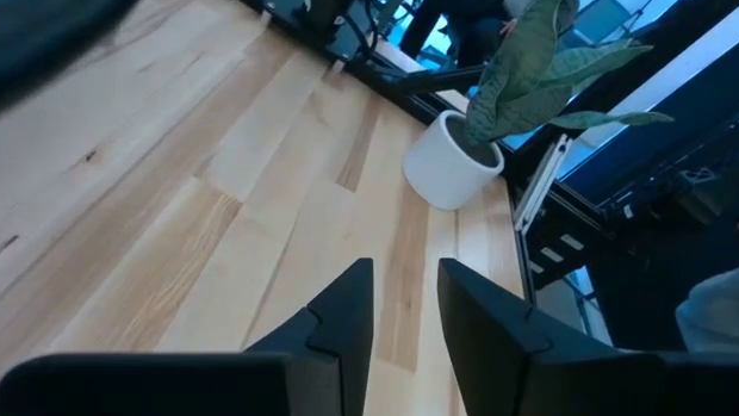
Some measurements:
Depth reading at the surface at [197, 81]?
~36.2 centimetres
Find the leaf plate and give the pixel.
I don't see a leaf plate.
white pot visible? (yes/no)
Yes
